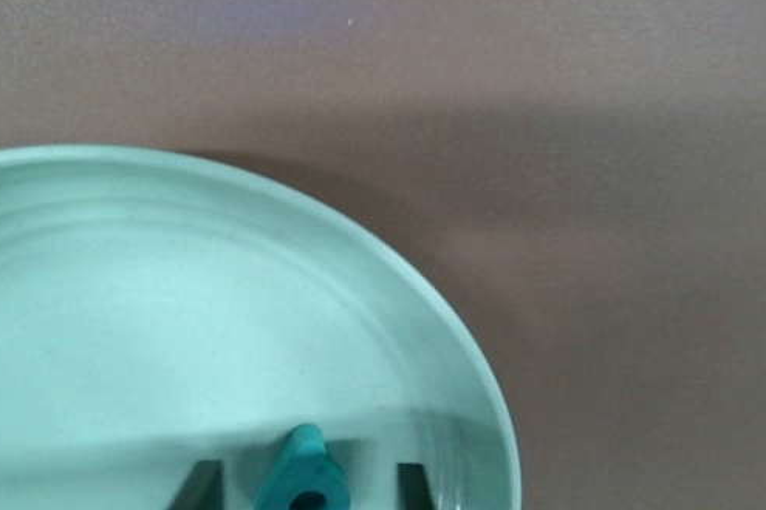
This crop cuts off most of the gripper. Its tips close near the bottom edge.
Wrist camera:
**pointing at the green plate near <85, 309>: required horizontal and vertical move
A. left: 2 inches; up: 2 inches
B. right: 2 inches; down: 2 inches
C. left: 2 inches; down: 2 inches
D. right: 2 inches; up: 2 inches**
A

